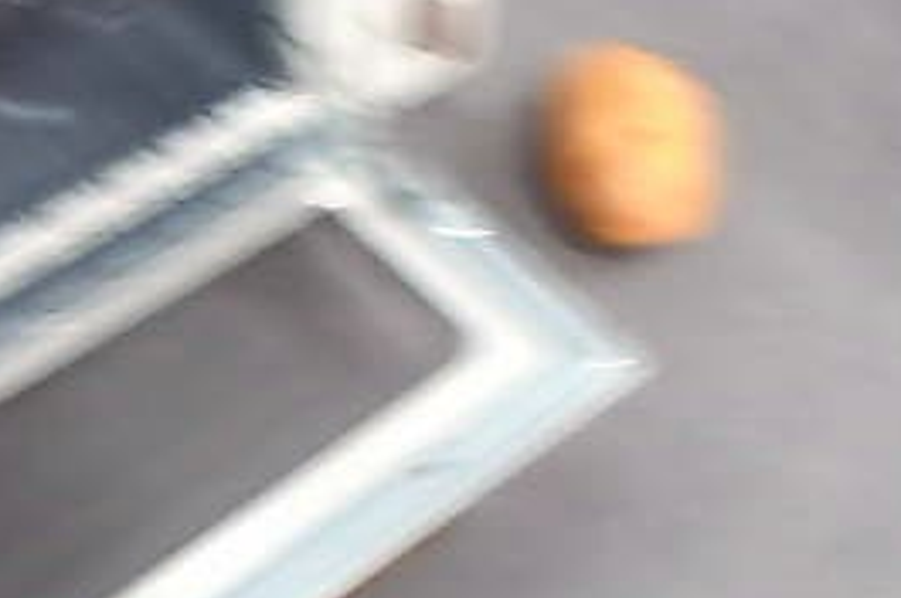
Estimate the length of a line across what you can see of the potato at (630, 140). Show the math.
Real size ≈ 8.1 cm
Edge pixels: (630, 45), (630, 249)
Size in pixels = 249 - 45 = 204 px
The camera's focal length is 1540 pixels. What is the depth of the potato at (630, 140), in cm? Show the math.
Distance = focal length · real size / size in pixels = 1540 · 8.1 / 204 = 61.1 cm
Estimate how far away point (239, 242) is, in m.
0.590
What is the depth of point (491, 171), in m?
0.632
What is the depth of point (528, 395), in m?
0.533
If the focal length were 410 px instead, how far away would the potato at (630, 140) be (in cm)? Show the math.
Distance = focal length · real size / size in pixels = 410 · 8.1 / 204 = 16.3 cm
